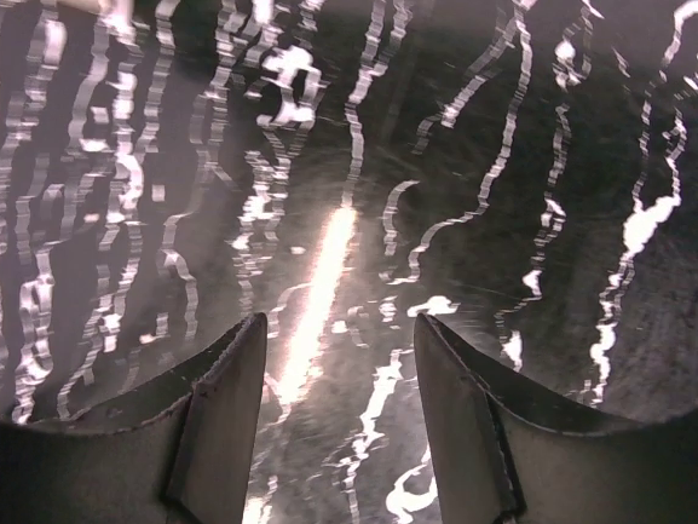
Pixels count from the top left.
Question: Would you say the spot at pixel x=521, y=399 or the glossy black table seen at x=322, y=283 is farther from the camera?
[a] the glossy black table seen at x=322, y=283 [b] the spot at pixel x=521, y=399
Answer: a

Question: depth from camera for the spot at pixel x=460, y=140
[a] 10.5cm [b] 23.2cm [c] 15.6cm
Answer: b

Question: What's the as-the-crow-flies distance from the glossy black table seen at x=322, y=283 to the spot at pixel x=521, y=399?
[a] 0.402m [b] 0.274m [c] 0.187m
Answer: c

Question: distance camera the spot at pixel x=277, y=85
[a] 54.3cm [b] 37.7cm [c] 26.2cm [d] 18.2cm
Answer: c

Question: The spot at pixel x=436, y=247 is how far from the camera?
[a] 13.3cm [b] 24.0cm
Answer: b

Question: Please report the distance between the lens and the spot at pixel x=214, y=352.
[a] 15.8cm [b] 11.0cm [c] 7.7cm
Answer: b

